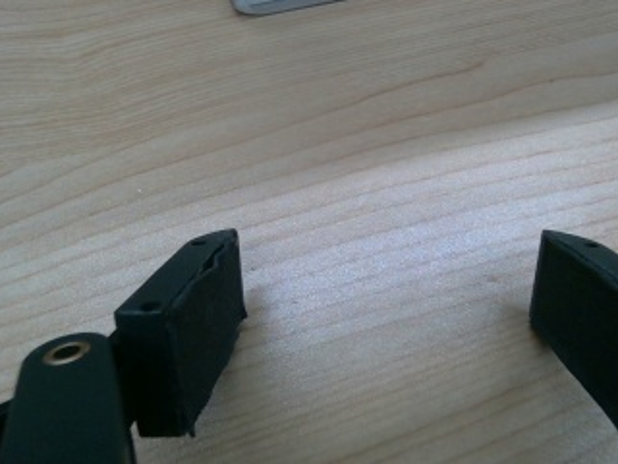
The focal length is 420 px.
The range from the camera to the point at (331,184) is 12.5cm.
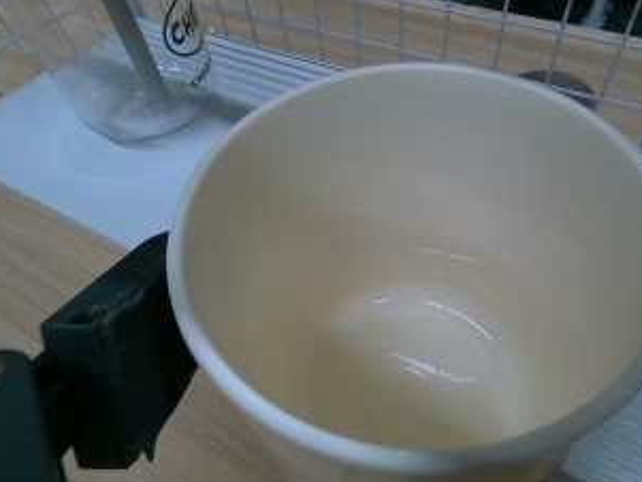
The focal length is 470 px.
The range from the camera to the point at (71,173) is 23.7cm.
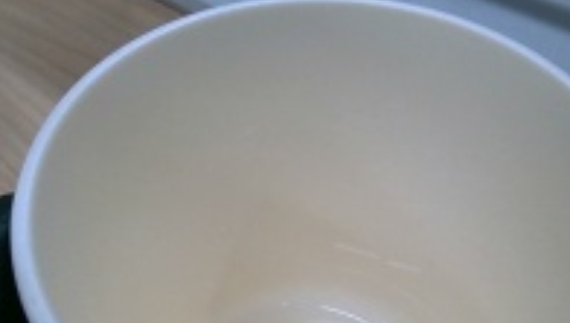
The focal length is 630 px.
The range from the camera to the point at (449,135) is 11.2cm.
